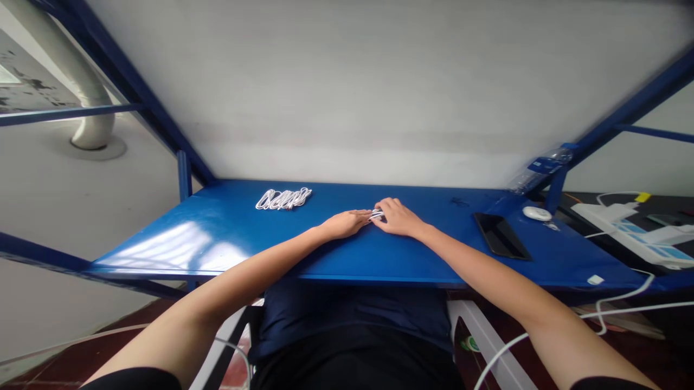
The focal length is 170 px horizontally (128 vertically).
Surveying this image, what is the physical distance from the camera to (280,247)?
325mm

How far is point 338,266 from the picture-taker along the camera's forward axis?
0.358 metres

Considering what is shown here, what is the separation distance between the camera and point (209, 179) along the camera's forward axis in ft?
2.022

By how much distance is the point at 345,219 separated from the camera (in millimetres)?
400

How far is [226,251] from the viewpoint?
2.738 feet

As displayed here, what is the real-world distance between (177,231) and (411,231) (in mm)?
758

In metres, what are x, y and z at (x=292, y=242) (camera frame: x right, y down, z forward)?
(-0.117, 0.123, 0.339)

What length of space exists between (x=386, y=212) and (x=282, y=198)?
31.7 cm

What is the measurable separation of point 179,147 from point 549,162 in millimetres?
1118

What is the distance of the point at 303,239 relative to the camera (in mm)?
343

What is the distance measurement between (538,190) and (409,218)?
60.9cm

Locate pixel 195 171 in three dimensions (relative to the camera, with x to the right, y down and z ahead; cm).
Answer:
(-52.0, -10.3, 57.5)

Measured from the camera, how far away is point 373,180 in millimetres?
577

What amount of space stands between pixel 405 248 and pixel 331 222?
0.594 feet

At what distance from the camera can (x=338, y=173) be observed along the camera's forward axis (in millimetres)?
567

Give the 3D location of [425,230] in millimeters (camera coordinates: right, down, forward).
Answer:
(163, 105, 388)

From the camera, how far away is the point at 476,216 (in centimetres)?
50.8
